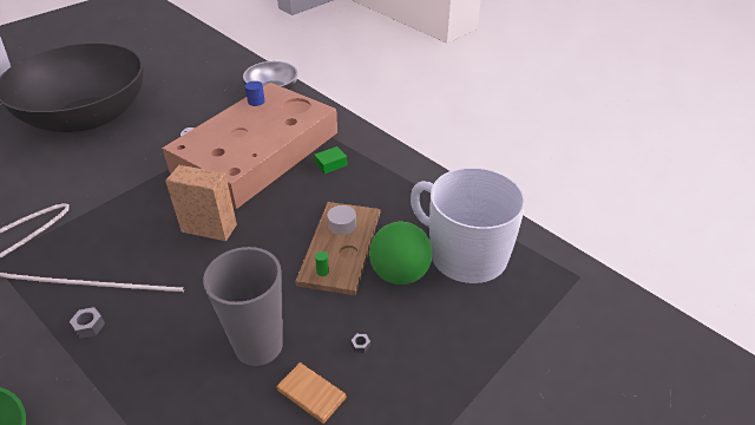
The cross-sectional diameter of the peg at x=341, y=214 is 3cm.
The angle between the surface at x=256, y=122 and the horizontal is 0°.
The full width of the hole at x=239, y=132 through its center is 2cm.
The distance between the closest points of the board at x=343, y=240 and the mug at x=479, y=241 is 5cm.
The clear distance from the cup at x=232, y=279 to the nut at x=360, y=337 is 7cm.
